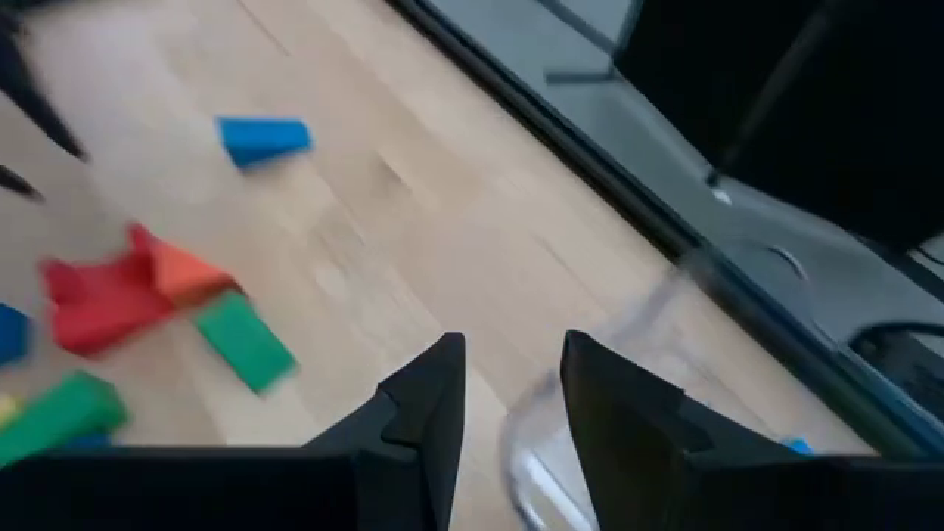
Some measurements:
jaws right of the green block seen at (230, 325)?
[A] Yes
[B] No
A
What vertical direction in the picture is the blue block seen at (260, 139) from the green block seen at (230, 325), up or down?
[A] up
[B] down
A
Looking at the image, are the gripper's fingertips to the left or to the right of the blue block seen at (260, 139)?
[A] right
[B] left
A
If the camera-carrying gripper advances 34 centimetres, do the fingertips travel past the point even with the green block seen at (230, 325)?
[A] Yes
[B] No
A
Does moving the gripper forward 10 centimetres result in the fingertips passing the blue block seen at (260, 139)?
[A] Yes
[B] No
B
